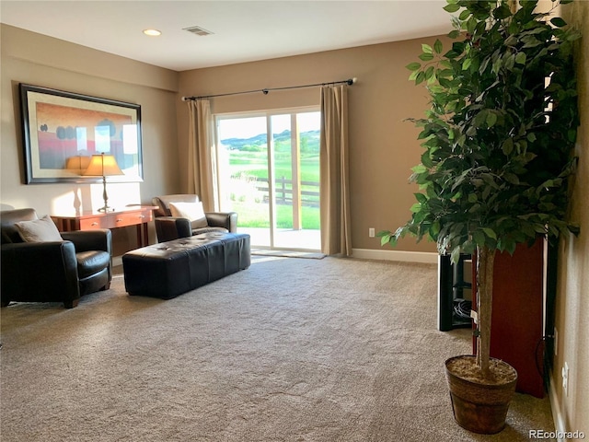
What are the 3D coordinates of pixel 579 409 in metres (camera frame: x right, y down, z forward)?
(1.01, 0.67, 1.52)

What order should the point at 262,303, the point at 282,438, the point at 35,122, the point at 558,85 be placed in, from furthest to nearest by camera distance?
the point at 35,122 → the point at 262,303 → the point at 282,438 → the point at 558,85

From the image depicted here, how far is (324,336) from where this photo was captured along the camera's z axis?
311 centimetres

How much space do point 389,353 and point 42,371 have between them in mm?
2186

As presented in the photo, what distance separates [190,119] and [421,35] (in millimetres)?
3582

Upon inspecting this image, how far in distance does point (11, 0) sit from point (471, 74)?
410cm

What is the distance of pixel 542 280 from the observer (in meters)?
2.23

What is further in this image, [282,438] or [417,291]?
[417,291]

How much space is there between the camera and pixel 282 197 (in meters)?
6.46

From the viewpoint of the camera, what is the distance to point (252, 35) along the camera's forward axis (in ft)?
16.6

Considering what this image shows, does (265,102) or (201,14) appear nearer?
(201,14)

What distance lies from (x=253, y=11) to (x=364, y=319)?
3.14 metres

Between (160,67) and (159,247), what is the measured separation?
337 cm

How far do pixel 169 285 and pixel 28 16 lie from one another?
301cm

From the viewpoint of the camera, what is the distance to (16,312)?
3.81 metres

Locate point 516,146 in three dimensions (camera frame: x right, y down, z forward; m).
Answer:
(0.86, -0.29, 1.66)

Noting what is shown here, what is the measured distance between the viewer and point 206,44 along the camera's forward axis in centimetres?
539

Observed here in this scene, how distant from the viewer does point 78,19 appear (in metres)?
4.37

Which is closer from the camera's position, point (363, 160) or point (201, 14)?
point (201, 14)

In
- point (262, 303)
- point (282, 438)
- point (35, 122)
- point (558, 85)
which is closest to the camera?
point (558, 85)

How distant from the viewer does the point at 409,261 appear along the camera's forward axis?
5617 millimetres

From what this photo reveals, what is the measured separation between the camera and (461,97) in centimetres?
183

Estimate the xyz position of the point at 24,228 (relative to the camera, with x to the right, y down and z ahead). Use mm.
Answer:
(-2455, 71, 3900)
